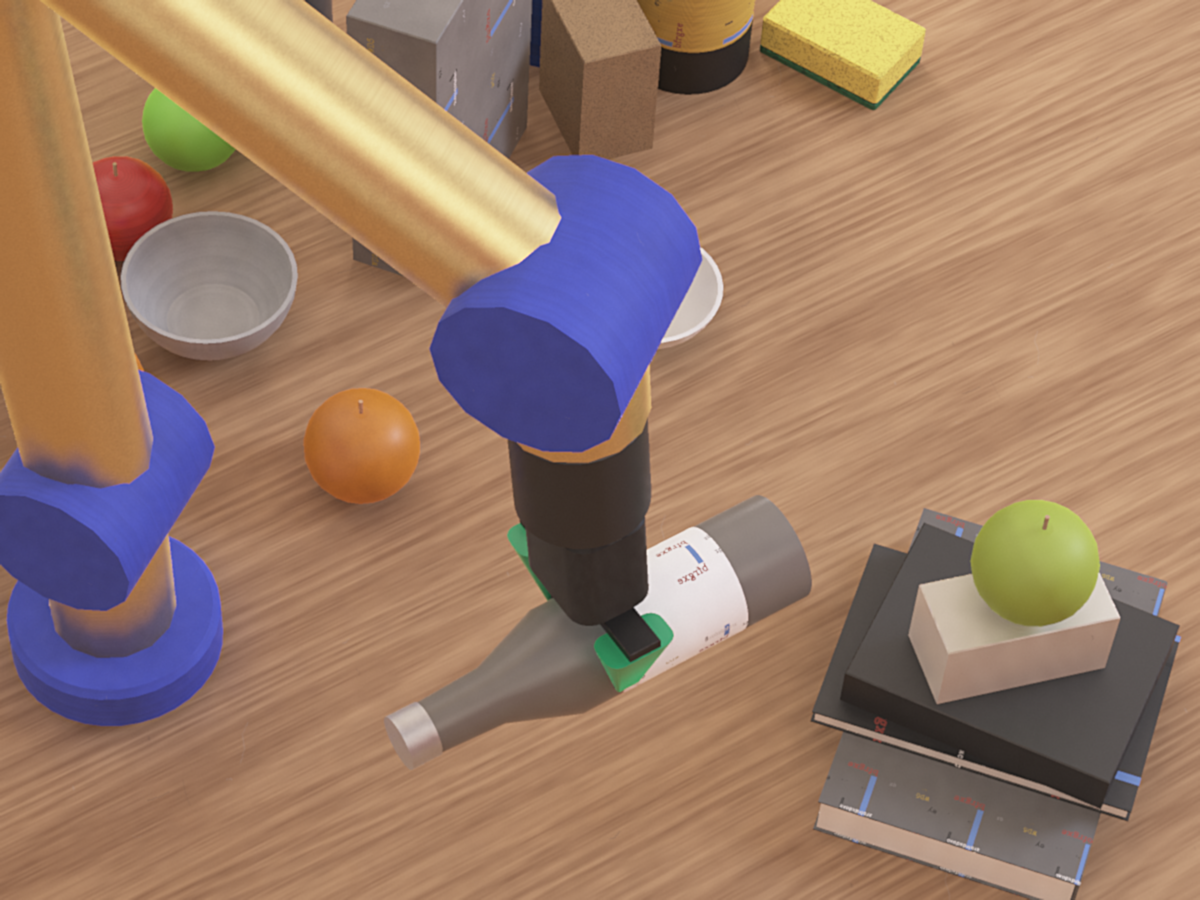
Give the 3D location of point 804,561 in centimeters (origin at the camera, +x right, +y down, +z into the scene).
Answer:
(10.6, 5.8, 158.3)

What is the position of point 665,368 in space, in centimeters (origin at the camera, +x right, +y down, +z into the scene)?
(4.1, -5.1, 191.4)

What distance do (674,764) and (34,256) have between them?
0.495m

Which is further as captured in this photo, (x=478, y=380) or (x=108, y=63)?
(x=108, y=63)

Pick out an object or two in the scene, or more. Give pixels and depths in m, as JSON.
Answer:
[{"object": "bowl", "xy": [209, 284], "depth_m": 1.934}]

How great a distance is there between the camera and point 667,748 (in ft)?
5.709

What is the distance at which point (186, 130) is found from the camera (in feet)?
6.412

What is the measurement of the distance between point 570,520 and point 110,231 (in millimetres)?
570

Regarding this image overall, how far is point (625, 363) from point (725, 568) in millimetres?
256

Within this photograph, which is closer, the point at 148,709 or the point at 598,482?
the point at 598,482

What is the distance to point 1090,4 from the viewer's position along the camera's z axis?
213.6cm

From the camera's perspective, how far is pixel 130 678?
1711mm

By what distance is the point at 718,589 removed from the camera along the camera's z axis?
1.566 m

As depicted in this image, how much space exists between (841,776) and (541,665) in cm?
24.0

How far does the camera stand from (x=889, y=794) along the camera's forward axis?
1.693 meters

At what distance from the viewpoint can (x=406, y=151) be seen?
52.21 inches

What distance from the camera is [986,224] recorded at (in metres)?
2.002

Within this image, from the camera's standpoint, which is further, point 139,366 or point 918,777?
point 139,366
